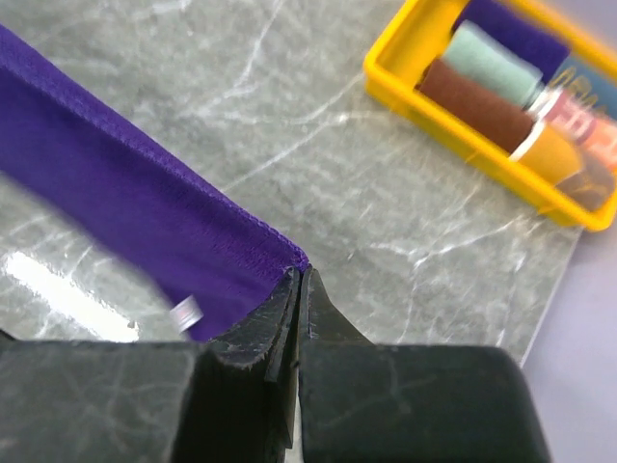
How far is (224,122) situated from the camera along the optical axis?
1.582ft

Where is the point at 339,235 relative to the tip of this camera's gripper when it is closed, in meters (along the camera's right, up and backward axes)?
(0.035, 0.011, -0.328)

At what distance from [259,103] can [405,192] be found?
224mm

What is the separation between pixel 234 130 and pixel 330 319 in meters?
0.430

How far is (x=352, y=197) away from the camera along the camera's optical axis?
1.607ft

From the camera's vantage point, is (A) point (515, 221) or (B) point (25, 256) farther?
(A) point (515, 221)

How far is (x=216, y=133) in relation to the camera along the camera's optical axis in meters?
0.477

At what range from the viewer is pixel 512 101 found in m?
0.504

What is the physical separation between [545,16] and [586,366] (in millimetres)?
467

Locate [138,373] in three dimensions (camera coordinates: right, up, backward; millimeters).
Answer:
(-15, -12, -32)

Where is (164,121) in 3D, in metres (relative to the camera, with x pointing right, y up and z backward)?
(-0.189, 0.135, -0.470)

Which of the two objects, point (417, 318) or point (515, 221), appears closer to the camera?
point (417, 318)

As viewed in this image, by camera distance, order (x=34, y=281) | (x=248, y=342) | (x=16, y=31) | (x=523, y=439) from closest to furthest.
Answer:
(x=523, y=439)
(x=248, y=342)
(x=34, y=281)
(x=16, y=31)

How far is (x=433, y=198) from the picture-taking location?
50.8 cm

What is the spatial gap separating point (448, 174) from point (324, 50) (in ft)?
0.799

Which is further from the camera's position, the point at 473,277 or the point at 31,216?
the point at 473,277

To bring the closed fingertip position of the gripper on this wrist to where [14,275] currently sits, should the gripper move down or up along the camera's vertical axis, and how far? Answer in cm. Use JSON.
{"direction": "down", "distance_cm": 3.2}

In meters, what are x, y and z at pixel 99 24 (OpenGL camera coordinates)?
(-0.278, 0.263, -0.481)

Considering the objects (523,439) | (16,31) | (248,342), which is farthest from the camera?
(16,31)

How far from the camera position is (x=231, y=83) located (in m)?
0.494

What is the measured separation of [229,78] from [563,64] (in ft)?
1.519

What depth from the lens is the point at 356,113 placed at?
1.689 feet

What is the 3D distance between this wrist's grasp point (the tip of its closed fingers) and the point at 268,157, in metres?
0.355

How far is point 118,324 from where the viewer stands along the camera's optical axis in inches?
16.38

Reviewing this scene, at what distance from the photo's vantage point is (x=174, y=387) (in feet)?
0.104

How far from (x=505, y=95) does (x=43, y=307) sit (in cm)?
61.9

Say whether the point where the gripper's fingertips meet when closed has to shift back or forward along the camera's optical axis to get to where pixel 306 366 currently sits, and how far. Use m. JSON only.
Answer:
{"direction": "back", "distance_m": 0.116}
